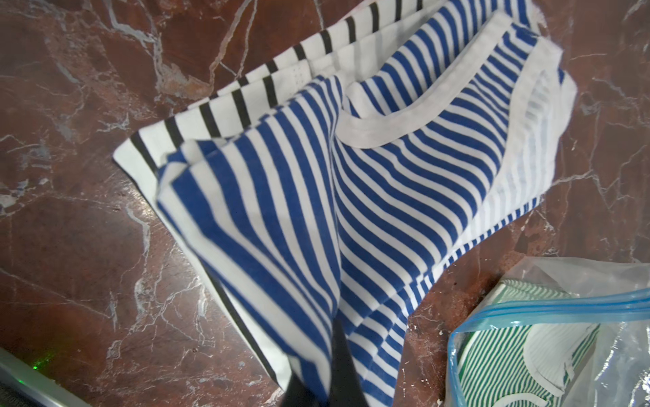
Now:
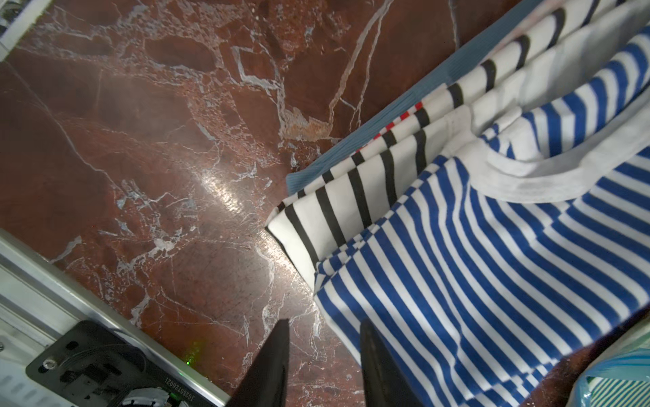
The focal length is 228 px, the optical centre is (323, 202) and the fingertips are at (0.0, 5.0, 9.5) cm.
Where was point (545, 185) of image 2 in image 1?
[385, 130]
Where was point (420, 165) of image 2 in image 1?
[273, 104]
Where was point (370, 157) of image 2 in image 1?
[224, 95]
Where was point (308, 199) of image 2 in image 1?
[156, 126]
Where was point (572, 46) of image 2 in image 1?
[388, 35]
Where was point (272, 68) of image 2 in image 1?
[148, 22]
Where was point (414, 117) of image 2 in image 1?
[265, 66]
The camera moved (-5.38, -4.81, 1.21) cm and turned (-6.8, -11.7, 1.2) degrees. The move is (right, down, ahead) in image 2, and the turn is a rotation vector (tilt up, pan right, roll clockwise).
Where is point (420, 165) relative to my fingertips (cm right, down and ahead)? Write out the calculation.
Match in image 1: (273, 104)
Lens distortion: small
With the camera's turn undone = (273, 104) rotated by (6.8, 11.7, -1.2) degrees = (316, 74)
Parallax in x = 316 - 420 = -104 px
Pixels from centre = 316 - 323 = -7 px
Depth = (focal length · move right - pixels from centre · move ahead) / parallax = (228 · (-5.38) - (-7) · 1.21) / (-104) = (-1226.64 - (-8.47)) / (-104) = -1218.17 / (-104) = 11.7 cm
Right of the camera = (x - centre x) · depth / focal length = (420 - 323) · 11.7 / 228 = 5.0 cm
Down from the camera = (y - centre y) · depth / focal length = (165 - 202) · 11.7 / 228 = -1.9 cm
From the fingertips = (right, down, depth) - fingertips = (5.0, -1.9, 11.7) - (0.0, 5.0, 9.5) = (5.0, -6.9, 2.2) cm
Between the fingers? no
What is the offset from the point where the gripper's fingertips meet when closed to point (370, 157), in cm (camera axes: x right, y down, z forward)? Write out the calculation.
Match in image 1: (224, 95)
Lens distortion: small
With the camera's turn undone = (224, 95) rotated by (6.8, 11.7, -1.2) degrees = (269, 70)
Parallax in x = 269 - 370 = -101 px
Pixels from centre = 269 - 323 = -54 px
Depth = (focal length · move right - pixels from centre · move ahead) / parallax = (228 · (-5.38) - (-54) · 1.21) / (-101) = (-1226.64 - (-65.34)) / (-101) = -1161.3 / (-101) = 11.5 cm
Right of the camera ≈ 2.4 cm
Down from the camera ≈ -2.1 cm
From the fingertips = (right, down, depth) - fingertips = (2.4, -2.1, 11.5) - (0.0, 5.0, 9.5) = (2.4, -7.1, 2.0) cm
Between the fingers? no
